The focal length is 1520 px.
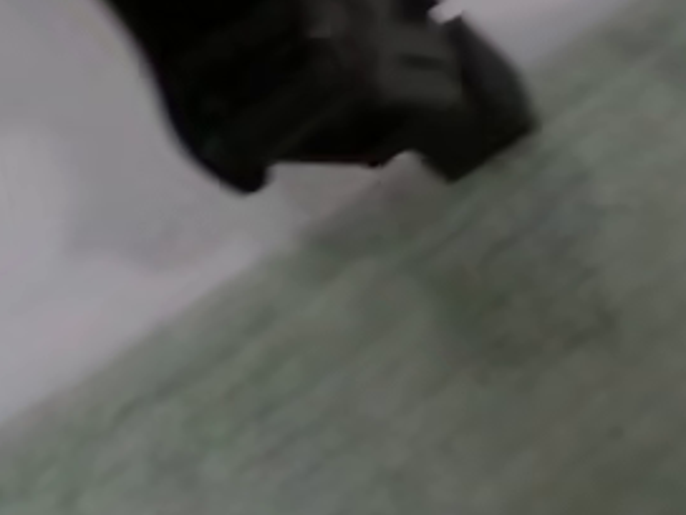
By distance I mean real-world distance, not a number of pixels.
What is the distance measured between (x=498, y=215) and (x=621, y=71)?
0.142 ft

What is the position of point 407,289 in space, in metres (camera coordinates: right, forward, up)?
(0.012, 0.290, -0.006)

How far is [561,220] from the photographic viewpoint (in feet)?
0.967

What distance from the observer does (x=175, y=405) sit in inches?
11.13

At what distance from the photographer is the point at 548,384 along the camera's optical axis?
0.275 metres

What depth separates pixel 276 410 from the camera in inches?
11.00

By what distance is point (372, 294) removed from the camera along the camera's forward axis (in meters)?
0.291

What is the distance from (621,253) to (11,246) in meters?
0.119

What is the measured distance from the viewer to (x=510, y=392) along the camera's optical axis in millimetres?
275

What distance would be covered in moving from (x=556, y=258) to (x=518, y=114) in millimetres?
31

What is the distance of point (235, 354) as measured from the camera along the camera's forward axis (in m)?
0.287

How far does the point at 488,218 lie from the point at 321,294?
36mm

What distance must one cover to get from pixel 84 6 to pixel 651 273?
0.454 feet

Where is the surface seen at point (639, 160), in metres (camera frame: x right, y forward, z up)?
(0.059, 0.301, 0.019)

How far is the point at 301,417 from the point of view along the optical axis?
27.8 cm

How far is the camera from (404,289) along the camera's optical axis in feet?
0.953

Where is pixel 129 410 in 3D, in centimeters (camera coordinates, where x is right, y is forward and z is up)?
(-3.9, 28.3, -2.8)
